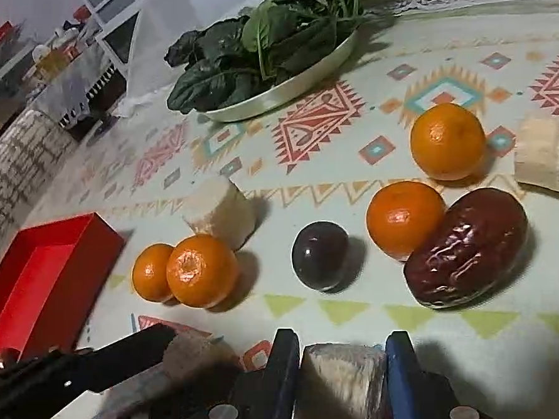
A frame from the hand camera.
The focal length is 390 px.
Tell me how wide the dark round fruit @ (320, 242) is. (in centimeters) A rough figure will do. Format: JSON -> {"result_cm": 2}
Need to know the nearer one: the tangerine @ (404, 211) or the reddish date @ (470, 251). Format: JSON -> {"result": "reddish date"}
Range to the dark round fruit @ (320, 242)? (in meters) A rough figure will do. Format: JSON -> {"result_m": 0.16}
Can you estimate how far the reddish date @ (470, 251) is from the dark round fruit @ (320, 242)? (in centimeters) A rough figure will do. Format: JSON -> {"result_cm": 6}
